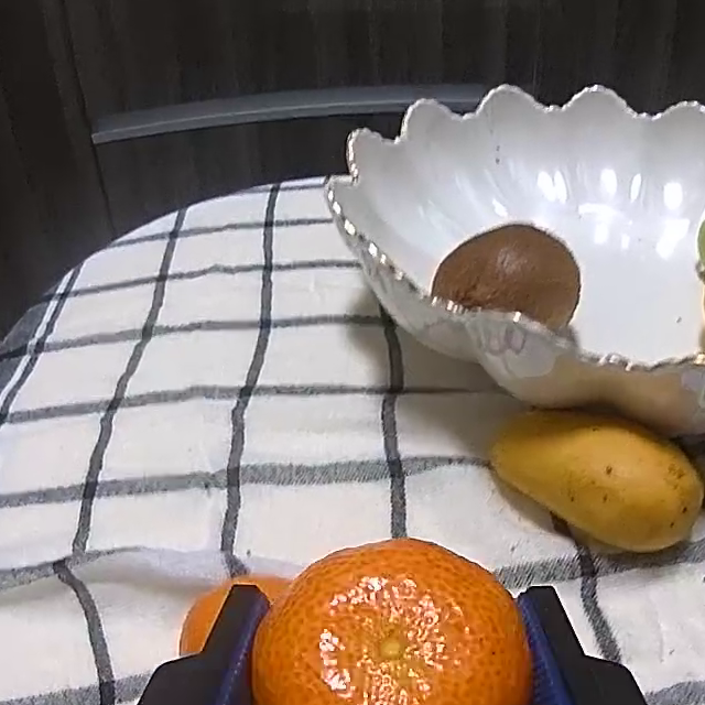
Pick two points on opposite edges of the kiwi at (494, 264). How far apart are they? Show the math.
Physical size ≈ 5.6 cm
Edges: (448, 253), (580, 286)
Size in pixels = sqrt((580 - 448)^2 + (286 - 253)^2) = 136 px
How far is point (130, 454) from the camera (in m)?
0.267
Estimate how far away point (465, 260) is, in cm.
25.8
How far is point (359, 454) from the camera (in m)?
0.264
